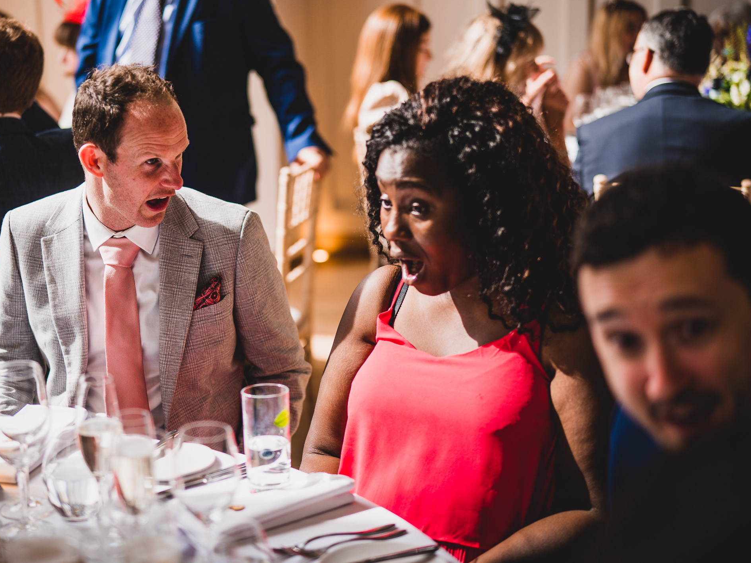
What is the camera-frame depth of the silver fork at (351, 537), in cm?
107.3
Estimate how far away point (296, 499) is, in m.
1.176
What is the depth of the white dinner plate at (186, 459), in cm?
109.5
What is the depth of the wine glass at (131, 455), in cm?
97.9
